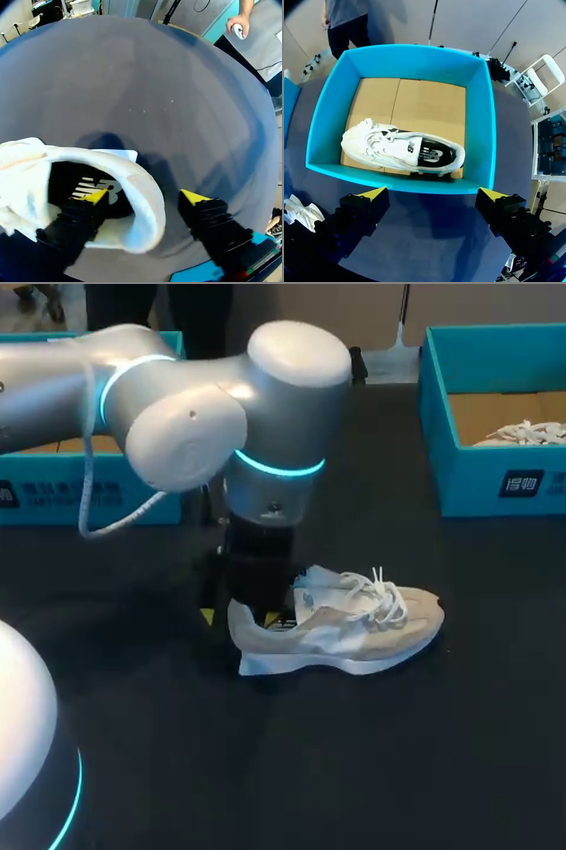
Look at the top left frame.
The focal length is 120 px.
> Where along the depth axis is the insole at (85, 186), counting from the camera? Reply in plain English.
13.1cm or so.
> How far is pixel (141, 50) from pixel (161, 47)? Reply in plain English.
Approximately 5.0cm.
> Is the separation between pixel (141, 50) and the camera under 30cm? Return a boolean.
true
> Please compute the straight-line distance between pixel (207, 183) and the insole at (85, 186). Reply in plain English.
About 19.3cm apart.
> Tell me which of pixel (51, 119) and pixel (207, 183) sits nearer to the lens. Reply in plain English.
Pixel (51, 119) is closer.
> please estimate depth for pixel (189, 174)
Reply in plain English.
Maybe 18.4cm.
